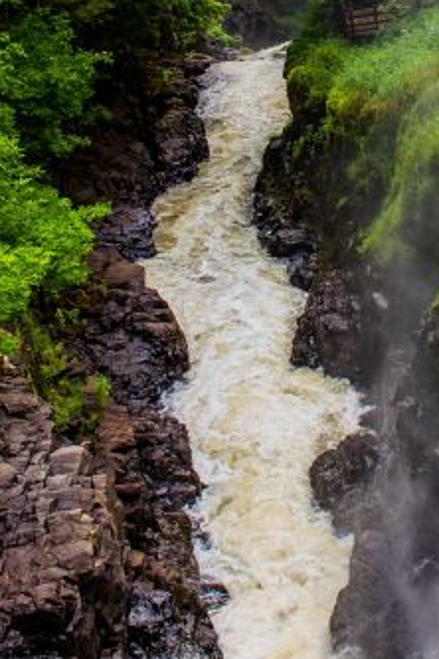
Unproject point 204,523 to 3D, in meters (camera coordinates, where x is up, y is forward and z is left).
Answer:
(-2.98, 13.90, 0.20)

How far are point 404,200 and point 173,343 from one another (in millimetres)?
5571

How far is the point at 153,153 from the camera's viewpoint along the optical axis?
25.3m

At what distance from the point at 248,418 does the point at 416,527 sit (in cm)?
500

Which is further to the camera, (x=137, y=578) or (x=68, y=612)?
(x=137, y=578)

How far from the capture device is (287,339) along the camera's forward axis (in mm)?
18037

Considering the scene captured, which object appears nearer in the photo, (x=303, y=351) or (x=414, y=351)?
(x=414, y=351)

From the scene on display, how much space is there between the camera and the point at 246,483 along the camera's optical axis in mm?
14506

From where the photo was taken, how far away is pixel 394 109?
1850cm

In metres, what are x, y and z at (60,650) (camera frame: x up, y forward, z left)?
(-3.53, 10.31, 1.76)

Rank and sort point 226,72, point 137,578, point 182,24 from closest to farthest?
point 137,578 < point 182,24 < point 226,72

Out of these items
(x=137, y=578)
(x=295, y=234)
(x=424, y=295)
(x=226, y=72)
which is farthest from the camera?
(x=226, y=72)

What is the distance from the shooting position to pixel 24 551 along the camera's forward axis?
10893mm

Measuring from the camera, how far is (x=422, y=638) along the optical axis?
10.8 meters

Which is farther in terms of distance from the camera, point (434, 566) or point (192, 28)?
point (192, 28)

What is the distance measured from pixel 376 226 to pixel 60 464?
8316 mm

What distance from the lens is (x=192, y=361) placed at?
17.7 meters

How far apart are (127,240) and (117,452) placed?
8.29 metres

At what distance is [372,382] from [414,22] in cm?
1338

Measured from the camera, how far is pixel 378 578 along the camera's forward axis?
11.6 meters

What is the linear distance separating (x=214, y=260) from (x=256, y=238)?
5.15ft

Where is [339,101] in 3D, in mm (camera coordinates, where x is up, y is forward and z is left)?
(5885, 20765, -3100)

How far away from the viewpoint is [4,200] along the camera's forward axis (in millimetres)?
14209
